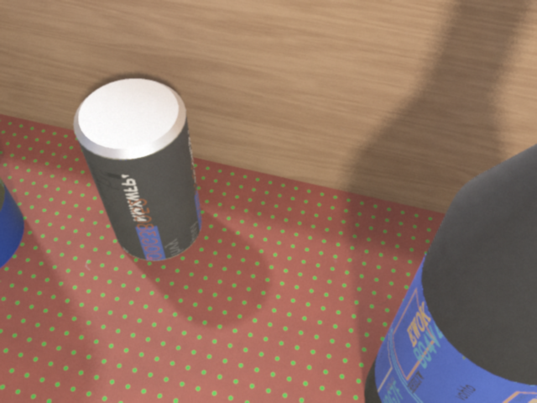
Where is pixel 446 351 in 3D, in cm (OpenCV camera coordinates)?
(7.0, 5.9, 21.3)

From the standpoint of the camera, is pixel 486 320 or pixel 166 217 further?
pixel 166 217

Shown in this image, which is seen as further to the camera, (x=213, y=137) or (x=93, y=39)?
(x=213, y=137)

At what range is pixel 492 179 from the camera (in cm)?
18.4

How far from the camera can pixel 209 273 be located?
39.4 cm

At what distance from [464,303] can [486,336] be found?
13 mm

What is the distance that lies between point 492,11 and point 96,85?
28.7cm

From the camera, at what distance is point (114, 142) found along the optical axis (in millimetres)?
305

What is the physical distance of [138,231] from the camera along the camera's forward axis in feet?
1.19

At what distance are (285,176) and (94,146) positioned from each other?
0.18 meters

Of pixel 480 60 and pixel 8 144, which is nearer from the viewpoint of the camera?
pixel 480 60

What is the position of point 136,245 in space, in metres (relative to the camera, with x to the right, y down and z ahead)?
(-0.093, 0.031, 0.380)

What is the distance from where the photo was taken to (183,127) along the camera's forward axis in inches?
12.57

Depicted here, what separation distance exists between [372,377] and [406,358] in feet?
0.24

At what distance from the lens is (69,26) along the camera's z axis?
1.246ft

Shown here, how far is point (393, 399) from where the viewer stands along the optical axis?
0.28m

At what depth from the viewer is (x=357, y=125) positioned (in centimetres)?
38.0
